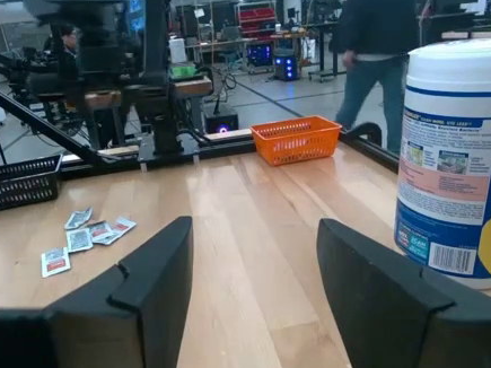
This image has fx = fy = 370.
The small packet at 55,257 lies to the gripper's left.
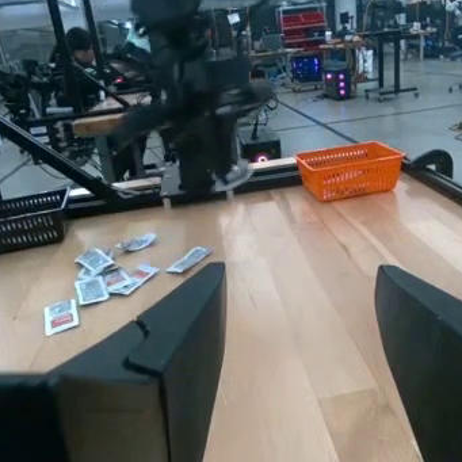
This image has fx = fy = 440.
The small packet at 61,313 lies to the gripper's left.
